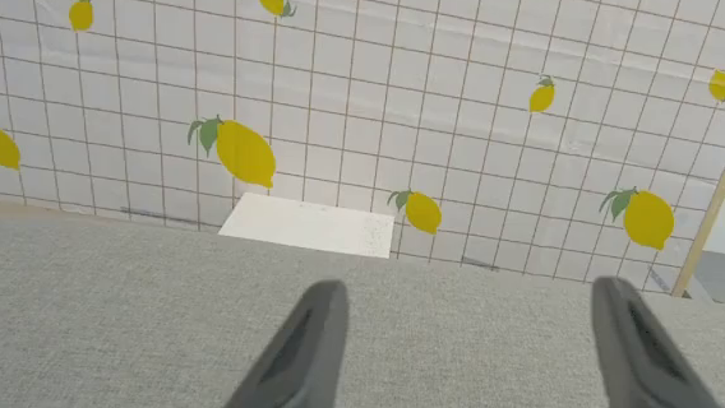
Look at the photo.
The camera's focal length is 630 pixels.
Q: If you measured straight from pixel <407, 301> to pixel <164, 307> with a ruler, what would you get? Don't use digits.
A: Thirteen centimetres
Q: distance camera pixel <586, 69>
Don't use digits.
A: Eighty-two centimetres
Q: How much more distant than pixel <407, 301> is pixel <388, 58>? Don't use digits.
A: Forty-seven centimetres
